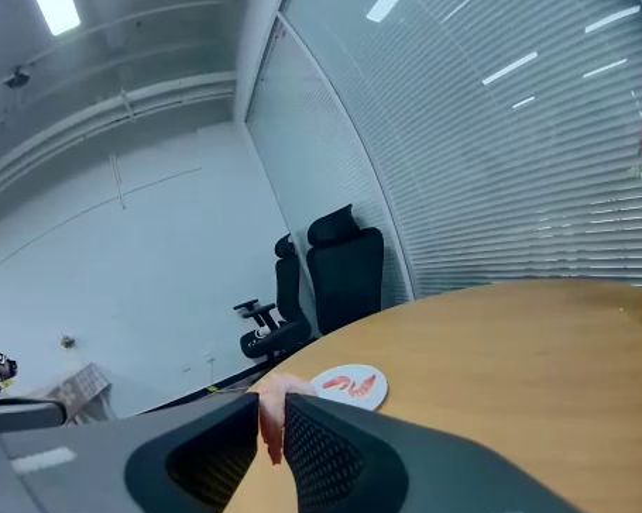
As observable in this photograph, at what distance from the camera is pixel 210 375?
63.29 inches

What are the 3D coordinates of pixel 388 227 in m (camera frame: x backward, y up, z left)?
(-0.988, 0.133, -0.308)

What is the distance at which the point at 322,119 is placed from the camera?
1061 mm

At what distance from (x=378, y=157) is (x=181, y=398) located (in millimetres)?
2372

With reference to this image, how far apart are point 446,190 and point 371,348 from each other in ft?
1.97

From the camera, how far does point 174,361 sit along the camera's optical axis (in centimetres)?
146.9

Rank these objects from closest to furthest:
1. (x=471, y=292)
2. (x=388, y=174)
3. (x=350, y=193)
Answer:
1. (x=471, y=292)
2. (x=388, y=174)
3. (x=350, y=193)

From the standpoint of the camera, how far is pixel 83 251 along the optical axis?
3.943ft

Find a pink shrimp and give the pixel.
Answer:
[271, 417]

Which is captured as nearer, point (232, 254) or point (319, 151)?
point (319, 151)

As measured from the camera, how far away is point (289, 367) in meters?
0.49

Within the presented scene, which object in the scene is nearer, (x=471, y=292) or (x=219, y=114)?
(x=471, y=292)

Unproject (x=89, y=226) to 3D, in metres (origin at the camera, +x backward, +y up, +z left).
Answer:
(-1.255, 0.376, 2.062)

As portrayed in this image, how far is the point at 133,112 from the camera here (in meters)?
1.23

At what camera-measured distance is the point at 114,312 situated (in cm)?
127.9

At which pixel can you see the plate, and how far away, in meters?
(376, 396), 0.302 meters

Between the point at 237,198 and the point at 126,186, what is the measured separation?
1105 millimetres

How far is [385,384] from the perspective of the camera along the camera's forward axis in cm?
32.3

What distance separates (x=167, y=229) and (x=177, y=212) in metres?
0.18
